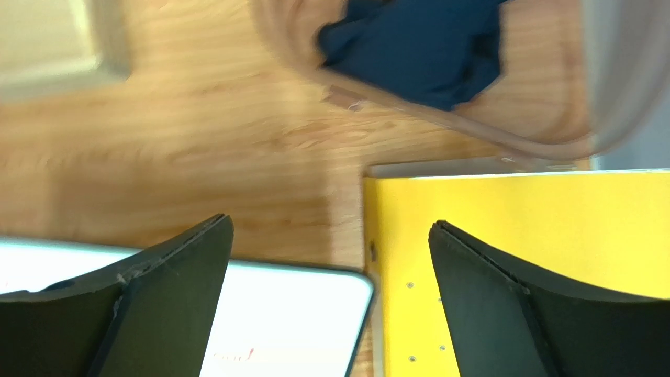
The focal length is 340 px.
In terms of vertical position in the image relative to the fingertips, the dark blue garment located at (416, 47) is further up.
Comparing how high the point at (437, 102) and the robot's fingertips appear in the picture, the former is higher.
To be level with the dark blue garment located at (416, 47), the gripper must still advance 20 cm.
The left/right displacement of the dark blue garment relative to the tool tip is 8 cm right.
